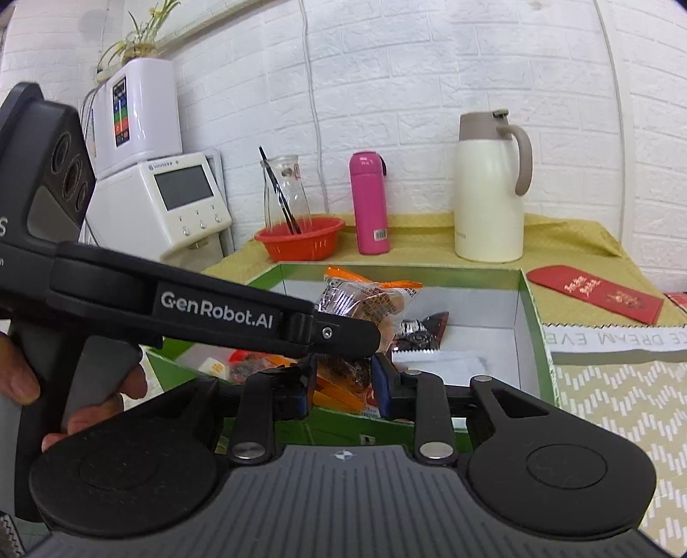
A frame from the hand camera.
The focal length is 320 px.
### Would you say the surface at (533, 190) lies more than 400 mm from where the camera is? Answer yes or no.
Yes

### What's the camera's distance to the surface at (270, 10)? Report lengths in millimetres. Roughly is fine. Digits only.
574

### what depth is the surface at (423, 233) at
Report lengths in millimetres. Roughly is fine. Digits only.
649

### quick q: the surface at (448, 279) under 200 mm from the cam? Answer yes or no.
No

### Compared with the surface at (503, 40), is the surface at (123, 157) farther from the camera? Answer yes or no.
Yes

